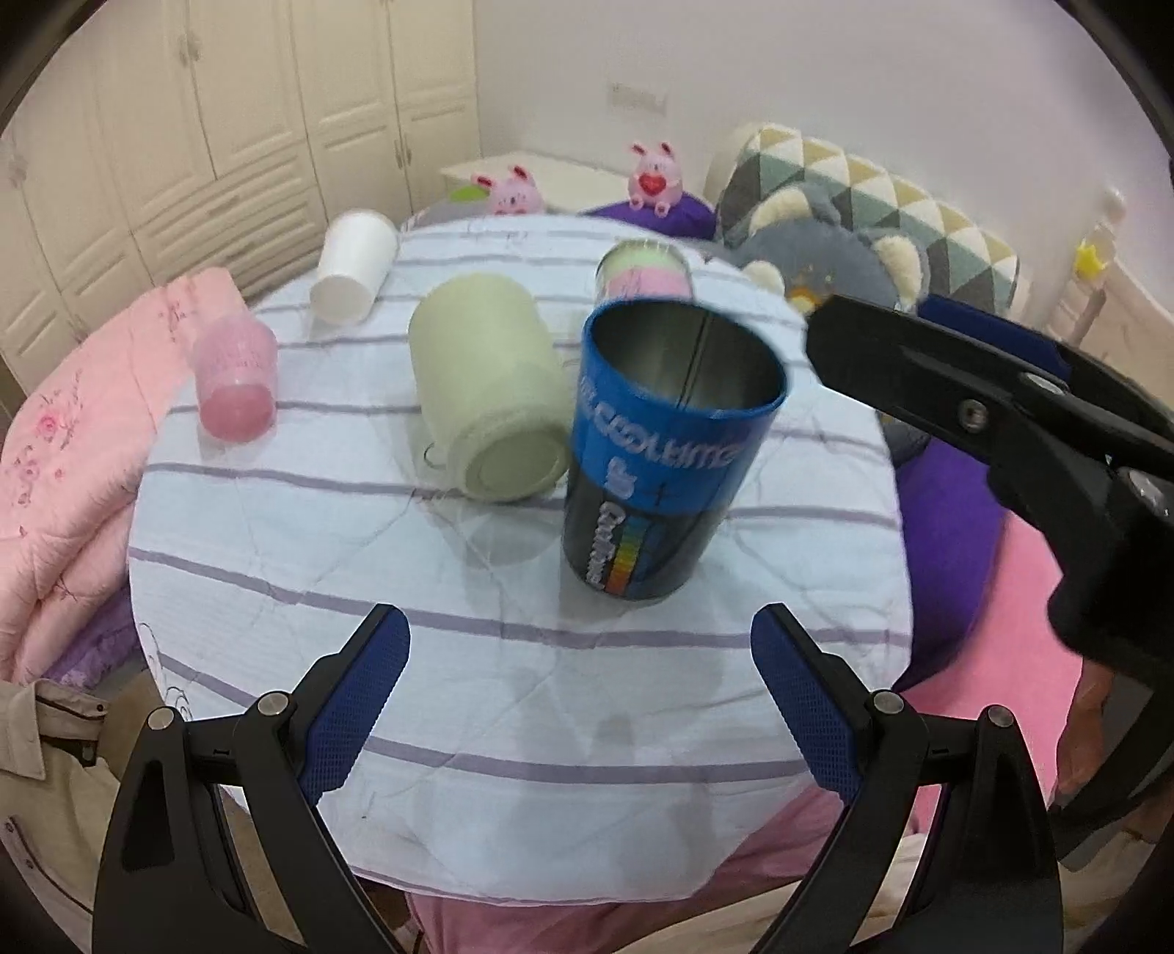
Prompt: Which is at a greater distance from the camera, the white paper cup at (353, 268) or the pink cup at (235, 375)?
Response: The white paper cup.

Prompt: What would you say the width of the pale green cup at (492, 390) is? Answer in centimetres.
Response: 7 cm.

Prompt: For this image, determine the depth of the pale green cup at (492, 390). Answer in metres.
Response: 0.18 m.

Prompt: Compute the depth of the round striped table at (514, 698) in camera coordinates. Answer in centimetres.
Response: 16 cm.

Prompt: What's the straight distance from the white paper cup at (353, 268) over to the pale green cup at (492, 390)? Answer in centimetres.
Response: 21 cm.

